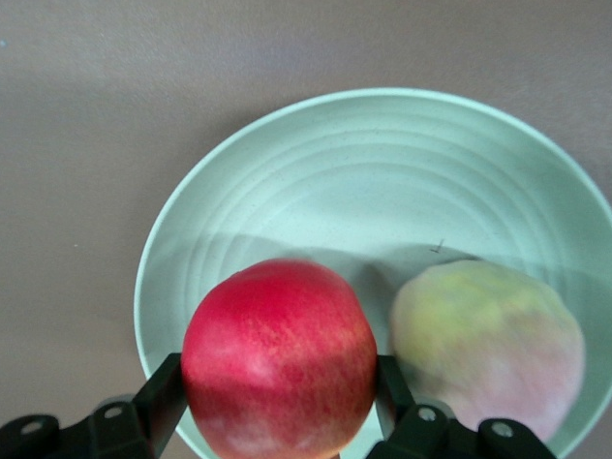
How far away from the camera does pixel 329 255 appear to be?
0.597 ft

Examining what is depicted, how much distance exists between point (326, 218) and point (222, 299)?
0.221ft

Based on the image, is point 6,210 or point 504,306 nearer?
point 504,306

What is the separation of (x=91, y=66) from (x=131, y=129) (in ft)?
0.104

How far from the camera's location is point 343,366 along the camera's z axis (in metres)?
0.124

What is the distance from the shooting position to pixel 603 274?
0.162 m

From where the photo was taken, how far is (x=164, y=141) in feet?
0.582

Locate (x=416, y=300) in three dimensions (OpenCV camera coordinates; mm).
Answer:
(47, 30, 157)

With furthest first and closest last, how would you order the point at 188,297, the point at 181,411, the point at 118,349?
the point at 118,349 > the point at 188,297 > the point at 181,411

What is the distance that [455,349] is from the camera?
5.25 inches

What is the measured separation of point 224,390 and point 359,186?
0.334ft

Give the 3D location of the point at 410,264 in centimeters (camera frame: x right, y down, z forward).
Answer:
(5.0, 1.7, 18.1)

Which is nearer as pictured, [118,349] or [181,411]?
[181,411]

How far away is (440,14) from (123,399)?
0.186 metres

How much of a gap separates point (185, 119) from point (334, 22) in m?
0.079

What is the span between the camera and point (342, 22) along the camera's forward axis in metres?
0.158

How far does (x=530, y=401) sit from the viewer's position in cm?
12.7

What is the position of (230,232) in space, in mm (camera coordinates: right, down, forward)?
(-36, 2, 179)

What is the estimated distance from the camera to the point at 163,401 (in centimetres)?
12.6

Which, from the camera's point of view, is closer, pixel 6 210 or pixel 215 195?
pixel 215 195

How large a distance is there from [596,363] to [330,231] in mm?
139

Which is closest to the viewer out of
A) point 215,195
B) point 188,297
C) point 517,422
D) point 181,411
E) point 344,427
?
point 517,422

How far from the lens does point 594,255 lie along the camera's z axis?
16.1 cm
